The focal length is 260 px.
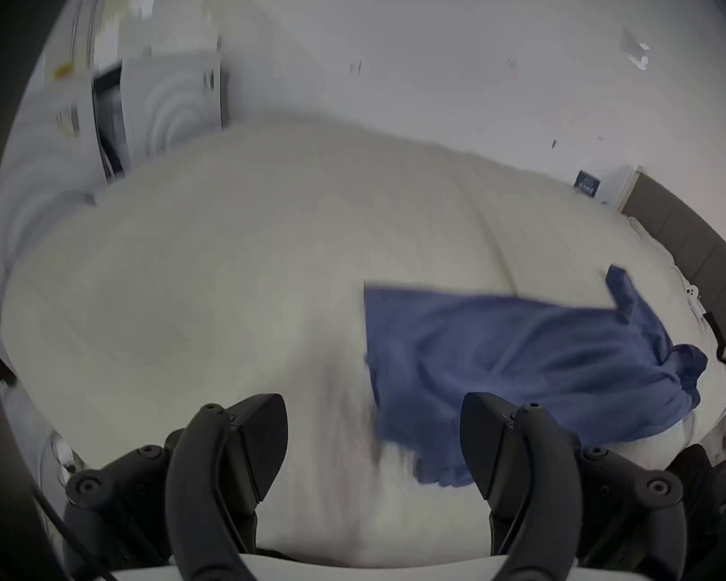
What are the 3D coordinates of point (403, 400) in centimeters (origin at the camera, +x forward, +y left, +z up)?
(20.0, -3.4, -9.3)

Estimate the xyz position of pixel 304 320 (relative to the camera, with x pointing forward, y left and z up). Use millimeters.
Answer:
(254, 59, -30)

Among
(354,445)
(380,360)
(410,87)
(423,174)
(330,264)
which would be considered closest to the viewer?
(354,445)

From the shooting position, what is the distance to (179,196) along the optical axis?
0.417m

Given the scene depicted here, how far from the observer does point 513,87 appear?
750 mm

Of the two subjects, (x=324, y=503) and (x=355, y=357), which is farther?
(x=355, y=357)

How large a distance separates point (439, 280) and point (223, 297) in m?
0.259

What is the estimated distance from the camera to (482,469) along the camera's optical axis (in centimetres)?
7.4

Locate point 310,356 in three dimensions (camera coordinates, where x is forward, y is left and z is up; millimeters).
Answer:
(226, 48, -60)

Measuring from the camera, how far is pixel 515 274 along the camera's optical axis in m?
0.344

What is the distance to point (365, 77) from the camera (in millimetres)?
842

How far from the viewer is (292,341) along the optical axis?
0.768 ft

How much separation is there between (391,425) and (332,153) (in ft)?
2.288

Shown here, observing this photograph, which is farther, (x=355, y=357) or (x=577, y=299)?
(x=577, y=299)

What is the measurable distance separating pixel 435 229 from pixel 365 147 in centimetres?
52.9

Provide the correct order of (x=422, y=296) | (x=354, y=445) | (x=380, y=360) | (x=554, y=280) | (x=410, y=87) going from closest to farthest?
(x=354, y=445) < (x=380, y=360) < (x=422, y=296) < (x=554, y=280) < (x=410, y=87)

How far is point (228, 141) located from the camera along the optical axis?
2.411 ft

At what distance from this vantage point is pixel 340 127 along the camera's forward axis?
998 mm

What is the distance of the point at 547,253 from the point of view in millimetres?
405

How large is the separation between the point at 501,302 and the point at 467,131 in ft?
3.352

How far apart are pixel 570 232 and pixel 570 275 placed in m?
0.256

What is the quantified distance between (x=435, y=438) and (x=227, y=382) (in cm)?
18.0

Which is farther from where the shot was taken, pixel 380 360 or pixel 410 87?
pixel 410 87
